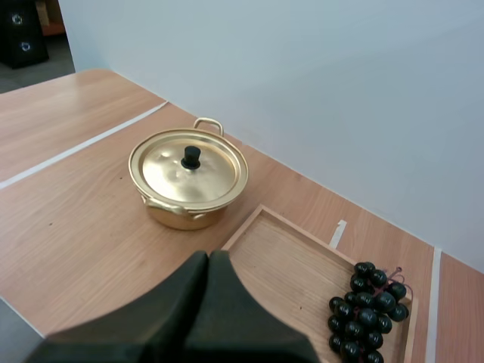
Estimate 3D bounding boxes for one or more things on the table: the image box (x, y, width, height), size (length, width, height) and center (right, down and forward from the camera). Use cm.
1. gold pot with lid: [129, 118, 119, 112]; [32.0, 16.3, 9.9]; [-8.9, -5.1, 48.1] cm

